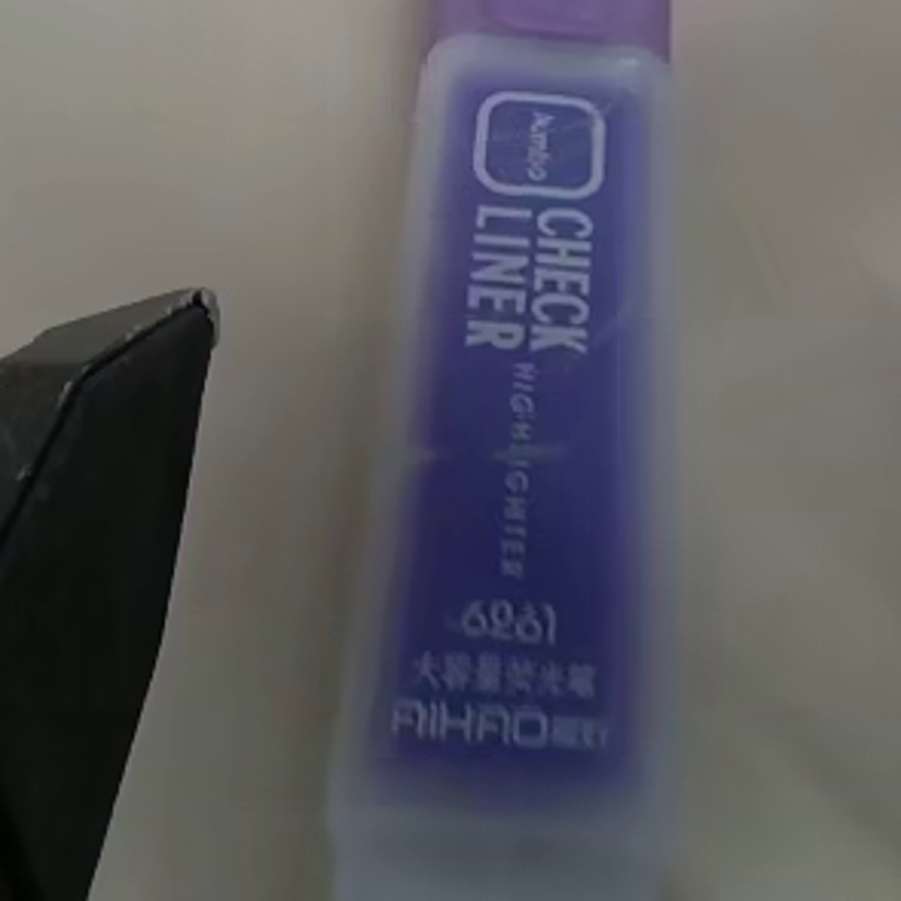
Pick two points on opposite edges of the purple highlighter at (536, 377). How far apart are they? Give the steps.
Real size ≈ 2.3 cm
Edge pixels: (397, 368), (668, 386)
Apparent size = √((668 - 397)² + (386 - 368)²) = 272 px
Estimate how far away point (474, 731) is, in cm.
8.7
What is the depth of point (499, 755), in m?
0.086
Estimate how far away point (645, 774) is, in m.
0.087
